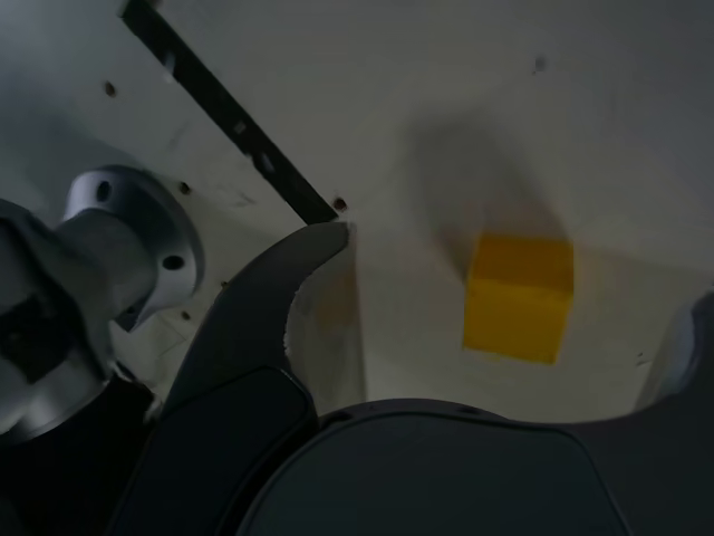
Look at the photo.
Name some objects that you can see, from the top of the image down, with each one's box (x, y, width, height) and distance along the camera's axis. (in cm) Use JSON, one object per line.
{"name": "black strip", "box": [122, 0, 215, 224], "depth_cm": 22.2}
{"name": "yellow cube", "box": [463, 233, 110, 131], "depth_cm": 16.9}

